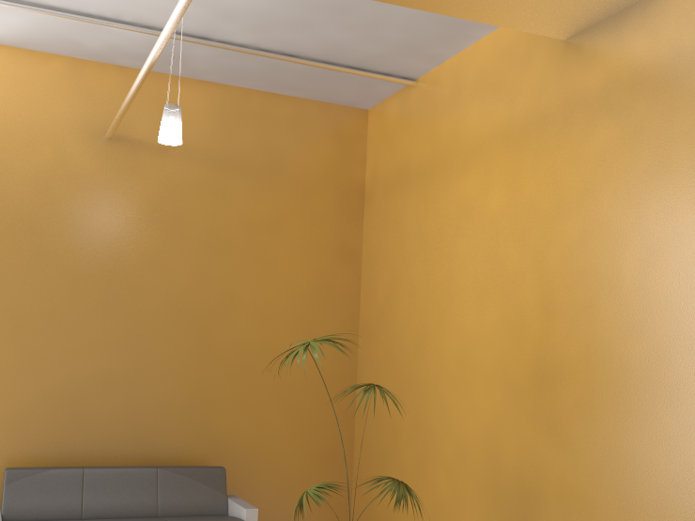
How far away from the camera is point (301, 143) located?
869cm

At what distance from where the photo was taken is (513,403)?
240 inches

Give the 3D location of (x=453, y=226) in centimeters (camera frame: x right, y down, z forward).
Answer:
(90, -29, 712)

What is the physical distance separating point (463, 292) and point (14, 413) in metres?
4.06

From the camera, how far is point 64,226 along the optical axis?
7673mm

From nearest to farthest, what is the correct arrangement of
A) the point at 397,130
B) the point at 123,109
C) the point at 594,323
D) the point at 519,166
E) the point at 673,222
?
the point at 673,222 < the point at 594,323 < the point at 519,166 < the point at 123,109 < the point at 397,130

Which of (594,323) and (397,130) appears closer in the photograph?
(594,323)

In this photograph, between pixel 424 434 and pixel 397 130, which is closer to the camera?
pixel 424 434

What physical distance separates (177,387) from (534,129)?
4126mm

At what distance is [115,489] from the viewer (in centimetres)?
723

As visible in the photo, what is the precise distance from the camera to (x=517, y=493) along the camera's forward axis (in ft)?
19.5

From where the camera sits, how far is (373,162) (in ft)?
28.9

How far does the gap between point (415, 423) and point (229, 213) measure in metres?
2.77

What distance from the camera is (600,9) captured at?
5.37 m

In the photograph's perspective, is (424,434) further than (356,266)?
No

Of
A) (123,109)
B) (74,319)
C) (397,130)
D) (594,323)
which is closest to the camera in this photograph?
(594,323)

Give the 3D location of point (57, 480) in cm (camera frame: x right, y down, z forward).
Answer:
(-245, 186, 708)

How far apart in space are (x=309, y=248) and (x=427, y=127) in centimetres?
183

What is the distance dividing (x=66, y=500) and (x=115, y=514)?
0.43 m

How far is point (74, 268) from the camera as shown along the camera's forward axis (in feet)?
25.2

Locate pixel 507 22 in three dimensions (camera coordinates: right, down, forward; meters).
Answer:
(1.08, -1.61, 5.60)

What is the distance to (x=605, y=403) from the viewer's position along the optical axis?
204 inches

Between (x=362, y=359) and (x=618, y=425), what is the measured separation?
385 centimetres
